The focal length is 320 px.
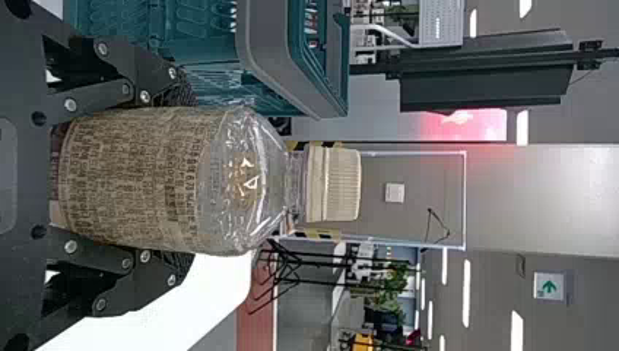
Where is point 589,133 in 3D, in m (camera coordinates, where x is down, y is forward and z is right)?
(-0.335, 2.613, 2.286)

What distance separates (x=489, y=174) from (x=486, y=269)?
11.529ft

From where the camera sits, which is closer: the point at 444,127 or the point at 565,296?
the point at 444,127

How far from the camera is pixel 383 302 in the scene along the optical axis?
9452 mm

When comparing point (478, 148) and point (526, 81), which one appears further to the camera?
point (478, 148)

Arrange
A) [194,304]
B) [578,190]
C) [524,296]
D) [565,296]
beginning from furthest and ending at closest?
[524,296], [565,296], [578,190], [194,304]

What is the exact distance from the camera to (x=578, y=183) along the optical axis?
1.95m

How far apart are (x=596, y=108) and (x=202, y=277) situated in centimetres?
326.6

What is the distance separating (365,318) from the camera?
375.34 inches

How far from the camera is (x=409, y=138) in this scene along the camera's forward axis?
2.24 metres

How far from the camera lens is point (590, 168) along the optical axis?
1.94 meters

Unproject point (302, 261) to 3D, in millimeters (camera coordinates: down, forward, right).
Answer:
(780, 2849, -102)

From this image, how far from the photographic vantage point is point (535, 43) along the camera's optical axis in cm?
139.6

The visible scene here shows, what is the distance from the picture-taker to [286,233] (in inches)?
81.99

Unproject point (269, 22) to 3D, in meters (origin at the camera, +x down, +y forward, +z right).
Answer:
(-0.126, 0.264, -0.037)

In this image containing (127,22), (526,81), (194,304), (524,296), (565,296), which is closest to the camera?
(127,22)

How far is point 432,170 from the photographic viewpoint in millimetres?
2153

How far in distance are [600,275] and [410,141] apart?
179.8 centimetres

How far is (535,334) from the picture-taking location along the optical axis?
132.15 inches

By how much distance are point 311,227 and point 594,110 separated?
249.3 centimetres

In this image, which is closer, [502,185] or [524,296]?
[502,185]

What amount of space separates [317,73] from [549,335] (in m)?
3.96

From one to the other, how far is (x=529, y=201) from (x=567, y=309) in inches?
62.43
